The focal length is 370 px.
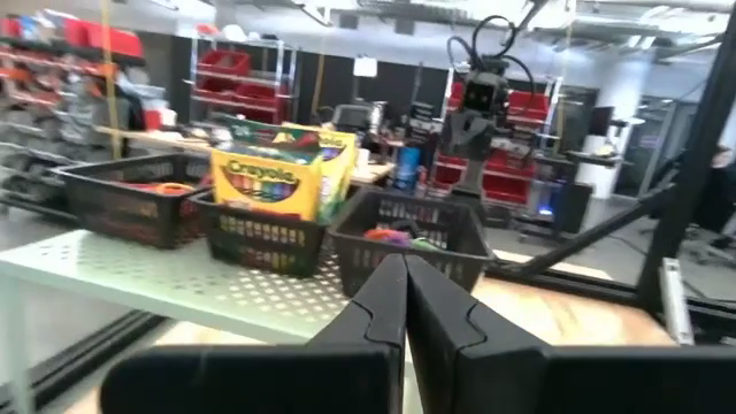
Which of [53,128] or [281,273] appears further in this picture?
[53,128]

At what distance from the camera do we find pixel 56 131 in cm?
248.1

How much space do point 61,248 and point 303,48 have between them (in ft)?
15.884

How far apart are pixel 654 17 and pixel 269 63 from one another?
438.8cm

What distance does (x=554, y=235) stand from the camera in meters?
3.704

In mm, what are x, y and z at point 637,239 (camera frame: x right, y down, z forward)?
(2675, 288, 3699)

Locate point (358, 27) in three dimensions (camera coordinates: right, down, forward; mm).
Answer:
(-155, -2236, 4506)

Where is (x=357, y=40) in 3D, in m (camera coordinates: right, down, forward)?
(-0.170, -2.076, 4.526)

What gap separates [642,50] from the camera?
13.367 feet

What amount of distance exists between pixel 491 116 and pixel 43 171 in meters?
3.205

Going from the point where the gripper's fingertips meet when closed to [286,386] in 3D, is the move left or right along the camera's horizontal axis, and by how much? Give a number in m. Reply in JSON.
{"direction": "left", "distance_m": 0.018}

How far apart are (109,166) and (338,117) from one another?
3.120 metres

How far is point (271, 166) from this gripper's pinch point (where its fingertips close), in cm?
17.8

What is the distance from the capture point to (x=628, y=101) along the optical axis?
13.587 ft

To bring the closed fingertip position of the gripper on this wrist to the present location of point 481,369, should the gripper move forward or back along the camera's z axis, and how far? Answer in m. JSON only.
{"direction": "back", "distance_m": 0.059}

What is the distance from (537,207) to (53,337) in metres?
4.000

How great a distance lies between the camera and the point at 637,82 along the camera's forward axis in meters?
4.112

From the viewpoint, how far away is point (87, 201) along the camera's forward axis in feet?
0.982

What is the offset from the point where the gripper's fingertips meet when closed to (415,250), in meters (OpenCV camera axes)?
(0.019, 0.007, 0.136)

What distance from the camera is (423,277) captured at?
0.088 metres

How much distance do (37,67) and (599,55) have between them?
518.6 centimetres

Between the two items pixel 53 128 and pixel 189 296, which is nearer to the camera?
pixel 189 296

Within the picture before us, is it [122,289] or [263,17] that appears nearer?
[122,289]

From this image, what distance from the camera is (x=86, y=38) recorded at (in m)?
2.335

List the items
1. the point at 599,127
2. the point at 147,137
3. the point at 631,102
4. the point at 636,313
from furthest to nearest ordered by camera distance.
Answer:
the point at 631,102 > the point at 599,127 > the point at 147,137 > the point at 636,313

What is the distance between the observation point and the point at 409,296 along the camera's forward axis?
3.36 inches

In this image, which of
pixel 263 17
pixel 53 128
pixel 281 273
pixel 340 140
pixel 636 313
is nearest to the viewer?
pixel 281 273
